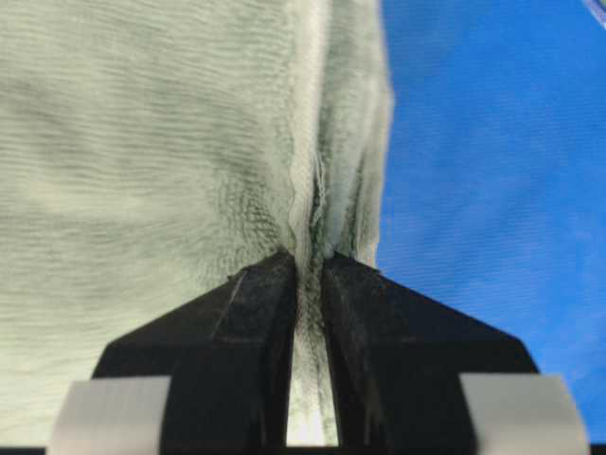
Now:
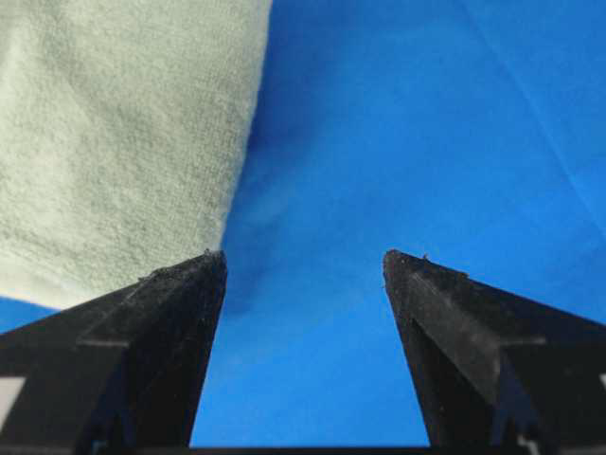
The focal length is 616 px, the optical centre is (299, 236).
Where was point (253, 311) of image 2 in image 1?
out of view
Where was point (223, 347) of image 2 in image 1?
out of view
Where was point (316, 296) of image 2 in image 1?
out of view
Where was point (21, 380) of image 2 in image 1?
on the gripper
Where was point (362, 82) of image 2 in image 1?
out of view
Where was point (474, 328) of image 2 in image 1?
on the gripper
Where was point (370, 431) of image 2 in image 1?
out of view
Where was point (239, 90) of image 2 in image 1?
out of view
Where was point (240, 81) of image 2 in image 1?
out of view
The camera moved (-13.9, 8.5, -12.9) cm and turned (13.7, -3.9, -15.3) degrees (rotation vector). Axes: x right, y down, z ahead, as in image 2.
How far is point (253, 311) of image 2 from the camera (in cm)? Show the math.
Match in image 1: out of view, so can't triangulate
Estimated depth ≈ 32.9 cm
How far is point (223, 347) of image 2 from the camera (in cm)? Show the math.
Match in image 1: out of view, so can't triangulate
Estimated depth ≈ 32.8 cm
